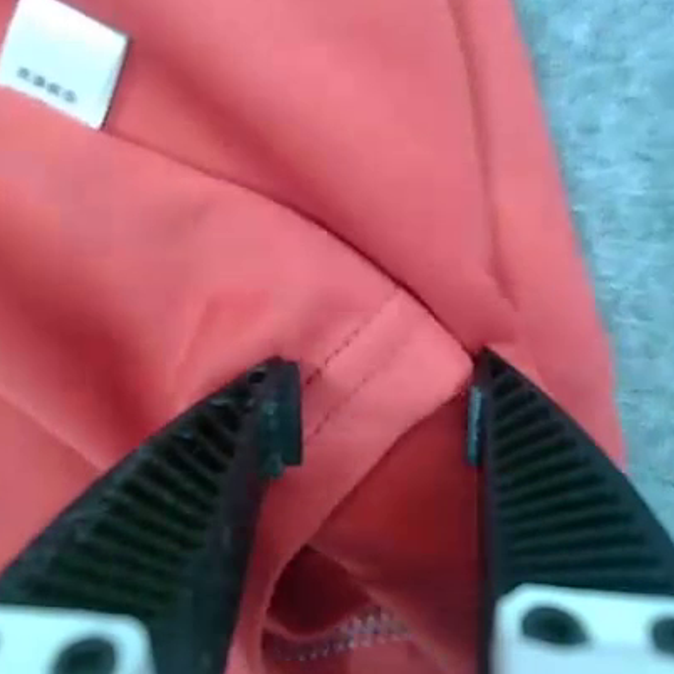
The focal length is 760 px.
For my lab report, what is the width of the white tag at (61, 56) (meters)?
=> 0.019 meters.
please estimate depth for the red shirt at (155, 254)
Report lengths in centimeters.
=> 13.2 centimeters.
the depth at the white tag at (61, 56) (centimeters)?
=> 12.4 centimeters.
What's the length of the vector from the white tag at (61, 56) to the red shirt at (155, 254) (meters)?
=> 0.035 meters.
